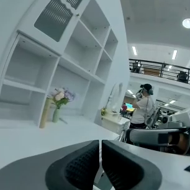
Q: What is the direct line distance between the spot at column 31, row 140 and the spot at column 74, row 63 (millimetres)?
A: 600 millimetres
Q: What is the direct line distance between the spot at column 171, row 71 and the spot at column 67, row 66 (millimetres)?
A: 5687 millimetres
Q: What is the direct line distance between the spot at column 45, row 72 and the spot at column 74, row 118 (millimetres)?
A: 646 millimetres
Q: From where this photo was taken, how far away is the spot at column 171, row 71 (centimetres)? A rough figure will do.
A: 420 centimetres
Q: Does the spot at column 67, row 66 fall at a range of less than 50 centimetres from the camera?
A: no
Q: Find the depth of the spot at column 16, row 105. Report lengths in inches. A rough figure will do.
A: 25 inches
